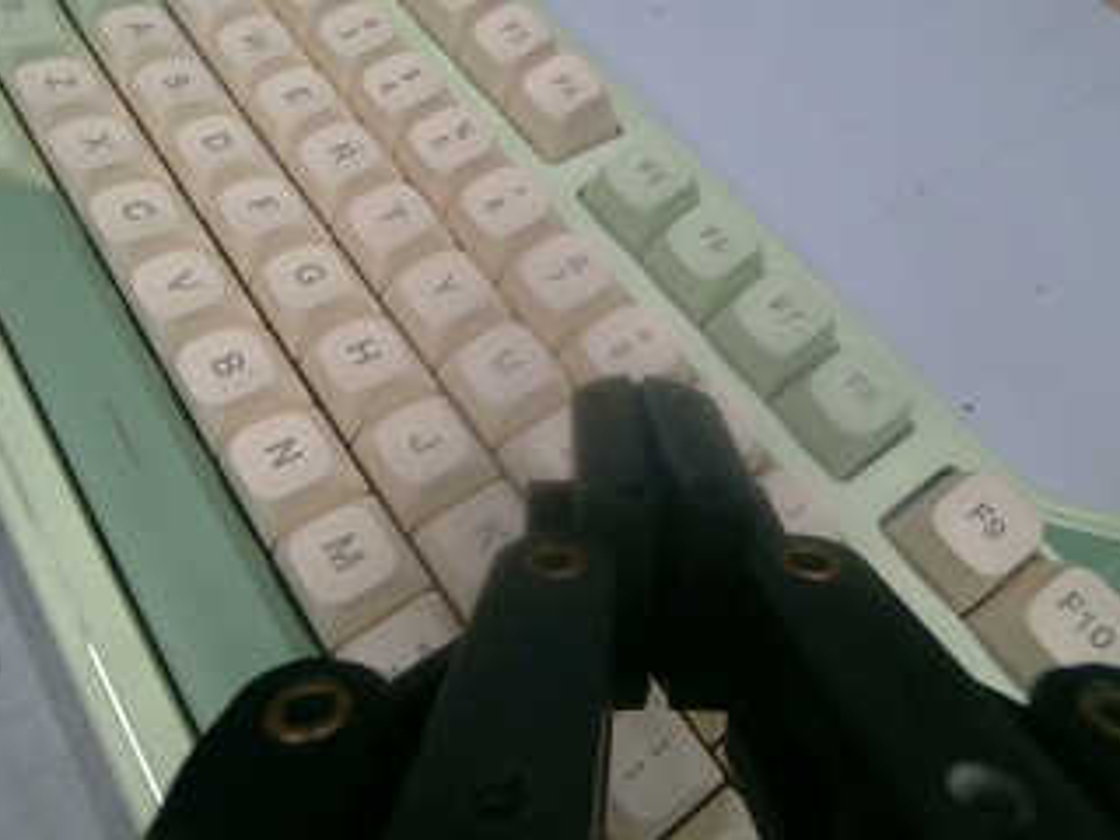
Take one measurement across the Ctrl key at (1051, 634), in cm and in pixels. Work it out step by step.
Real size ≈ 2.0 cm
Edges: (1009, 673), (1108, 584)
Size in the image = √((1108 - 1009)² + (673 - 584)²) = 133 px
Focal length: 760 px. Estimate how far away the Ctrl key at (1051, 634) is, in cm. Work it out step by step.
Distance = focal length × real size / size in the image = 760 × 2.0 / 133 = 11.4 cm
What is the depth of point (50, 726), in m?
0.119
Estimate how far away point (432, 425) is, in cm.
12.1
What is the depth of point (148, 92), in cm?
14.8
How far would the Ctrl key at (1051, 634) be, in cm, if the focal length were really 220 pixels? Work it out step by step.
Distance = focal length × real size / size in the image = 220 × 2.0 / 133 = 3.3 cm
